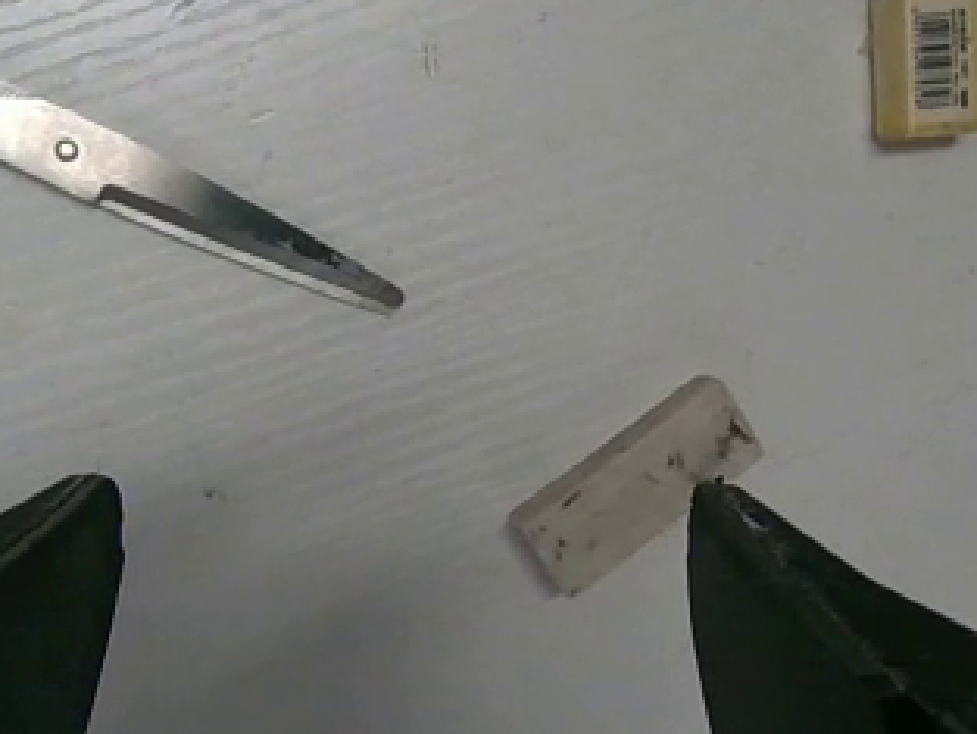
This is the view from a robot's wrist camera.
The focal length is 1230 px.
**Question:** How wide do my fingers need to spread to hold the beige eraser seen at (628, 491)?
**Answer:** 0.022 m.

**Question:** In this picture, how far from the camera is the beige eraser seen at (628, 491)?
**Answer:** 0.261 m.

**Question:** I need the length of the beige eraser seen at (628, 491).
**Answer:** 0.054 m.

